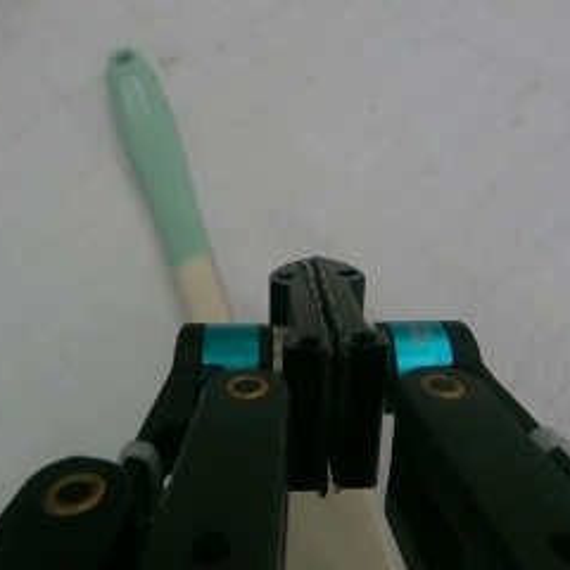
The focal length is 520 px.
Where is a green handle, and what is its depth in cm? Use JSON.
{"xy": [160, 153], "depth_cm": 17.3}
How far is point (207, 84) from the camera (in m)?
0.19
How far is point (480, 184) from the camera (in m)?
0.15
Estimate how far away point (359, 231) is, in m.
0.15
